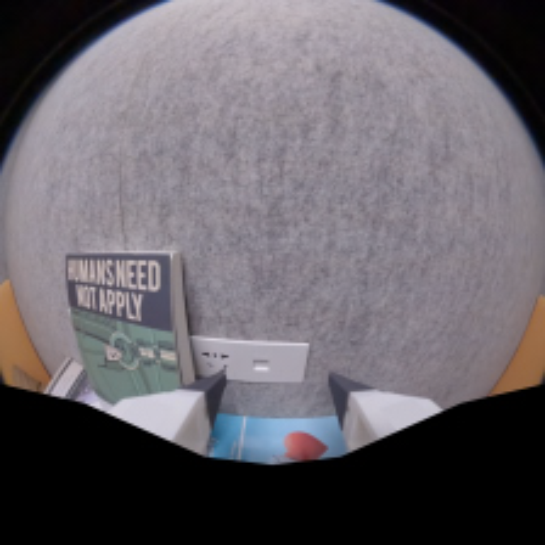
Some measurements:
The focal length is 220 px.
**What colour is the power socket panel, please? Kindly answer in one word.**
White

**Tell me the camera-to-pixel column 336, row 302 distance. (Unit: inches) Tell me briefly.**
Roughly 5.8 in from the viewpoint.

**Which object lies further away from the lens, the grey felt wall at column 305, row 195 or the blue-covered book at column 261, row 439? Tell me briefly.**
The blue-covered book is further.

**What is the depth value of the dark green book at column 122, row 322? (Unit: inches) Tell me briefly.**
It's roughly 5.1 in from the lens.

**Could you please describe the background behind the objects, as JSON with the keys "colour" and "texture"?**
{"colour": "grey", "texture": "felt-like"}

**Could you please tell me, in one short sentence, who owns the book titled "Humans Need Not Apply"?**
I can't tell from the photo who owns the book.

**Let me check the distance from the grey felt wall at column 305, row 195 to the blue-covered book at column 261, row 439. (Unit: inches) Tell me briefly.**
My estimate is 9.3 in.

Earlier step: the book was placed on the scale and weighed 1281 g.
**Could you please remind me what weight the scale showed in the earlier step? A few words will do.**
It showed 1281 g.

